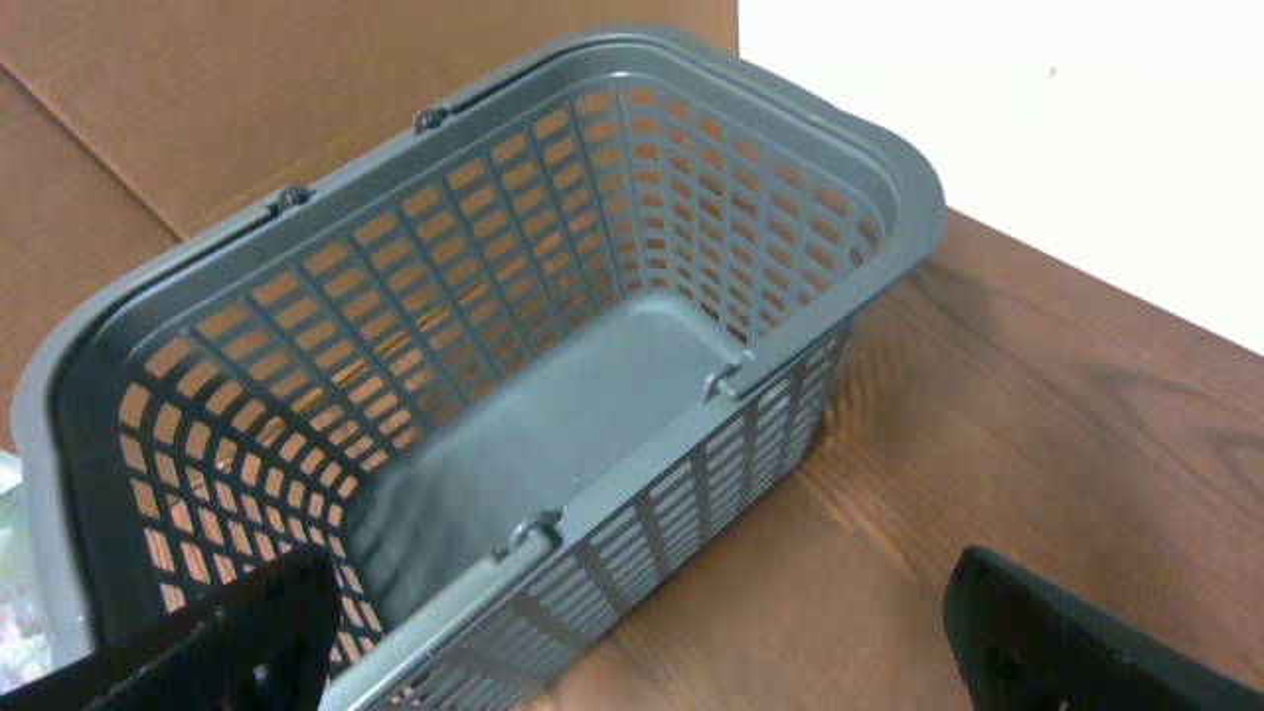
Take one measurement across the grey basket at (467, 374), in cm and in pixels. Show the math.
True size ≈ 42.1 cm
Edges: (56, 636), (922, 156)
Apparent size = √((922 − 56)² + (636 − 156)²) = 990 px
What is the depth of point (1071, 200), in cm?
57.1
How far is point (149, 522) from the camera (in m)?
0.315
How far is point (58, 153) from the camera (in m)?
0.434
